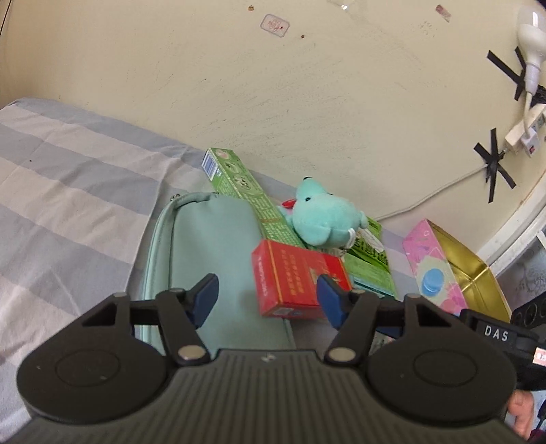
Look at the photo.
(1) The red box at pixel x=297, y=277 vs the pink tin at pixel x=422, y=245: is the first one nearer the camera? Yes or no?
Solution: yes
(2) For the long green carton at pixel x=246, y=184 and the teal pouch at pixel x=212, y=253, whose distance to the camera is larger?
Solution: the long green carton
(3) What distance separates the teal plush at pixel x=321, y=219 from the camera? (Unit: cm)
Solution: 23 cm
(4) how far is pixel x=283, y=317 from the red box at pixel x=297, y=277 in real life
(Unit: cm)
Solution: 3 cm
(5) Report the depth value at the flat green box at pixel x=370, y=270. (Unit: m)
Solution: 0.28 m
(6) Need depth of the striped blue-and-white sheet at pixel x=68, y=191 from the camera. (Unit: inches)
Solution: 8 in
